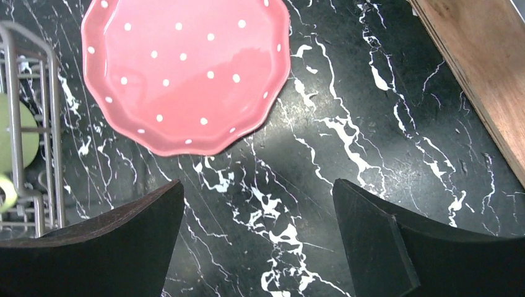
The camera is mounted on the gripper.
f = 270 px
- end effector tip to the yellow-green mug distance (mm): 261
